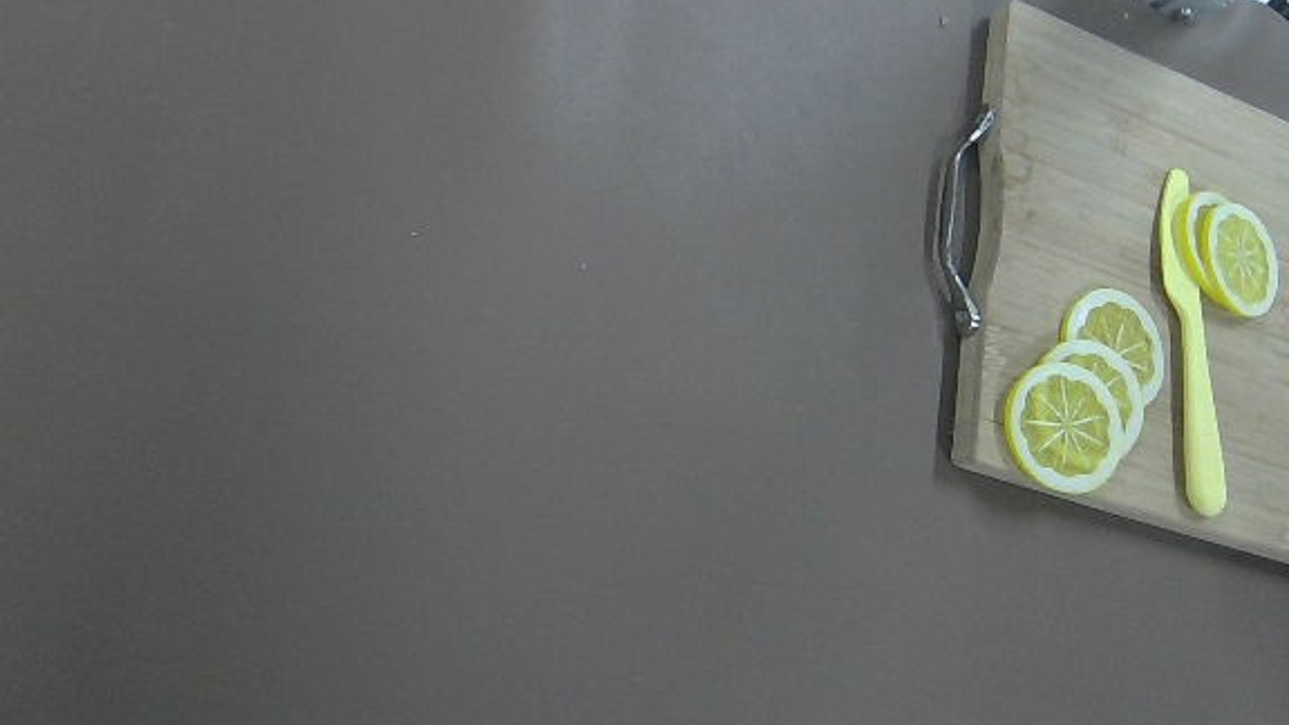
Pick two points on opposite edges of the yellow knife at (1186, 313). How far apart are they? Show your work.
Actual span ≈ 17.2 cm
Opposite edges: (1172, 171), (1208, 516)
Apparent span = √((1208 − 1172)² + (516 − 171)²) = 347 px
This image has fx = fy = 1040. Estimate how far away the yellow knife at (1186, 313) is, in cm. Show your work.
Distance = focal length × actual span ÷ apparent span = 1040 × 17.2 ÷ 347 = 51.6 cm
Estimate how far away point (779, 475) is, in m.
0.44
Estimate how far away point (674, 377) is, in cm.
43.2
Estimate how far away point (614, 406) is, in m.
0.42
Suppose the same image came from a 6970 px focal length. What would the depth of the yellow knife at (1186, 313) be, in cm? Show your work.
Distance = focal length × actual span ÷ apparent span = 6970 × 17.2 ÷ 347 = 345.5 cm
